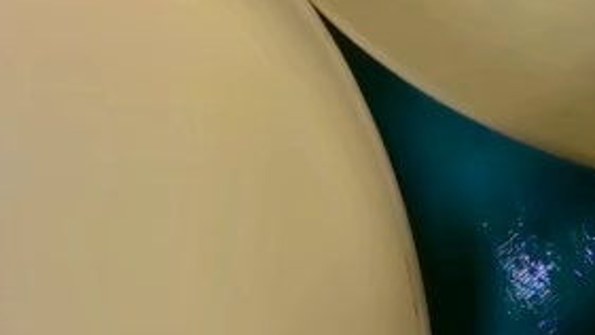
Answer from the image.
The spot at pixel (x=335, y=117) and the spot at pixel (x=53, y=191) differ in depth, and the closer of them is the spot at pixel (x=335, y=117).
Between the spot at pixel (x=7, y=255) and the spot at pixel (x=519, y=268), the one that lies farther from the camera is the spot at pixel (x=7, y=255).
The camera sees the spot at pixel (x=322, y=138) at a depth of 11.3 centimetres.
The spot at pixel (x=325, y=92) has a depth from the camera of 11.2 centimetres.
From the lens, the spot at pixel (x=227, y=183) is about 12.4 centimetres away.
